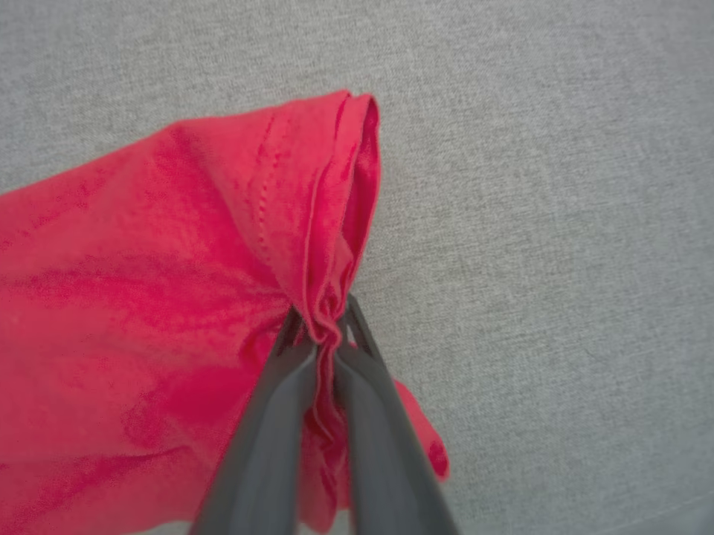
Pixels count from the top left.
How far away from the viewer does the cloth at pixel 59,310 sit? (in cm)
Approximately 11.4 cm.
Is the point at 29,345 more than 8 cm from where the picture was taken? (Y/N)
Y.
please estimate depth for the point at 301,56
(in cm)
Approximately 14.5 cm.
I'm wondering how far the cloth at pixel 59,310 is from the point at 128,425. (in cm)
Approximately 4.7 cm.
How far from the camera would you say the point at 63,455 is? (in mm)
Approximately 111 mm.
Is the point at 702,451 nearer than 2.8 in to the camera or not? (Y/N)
N.
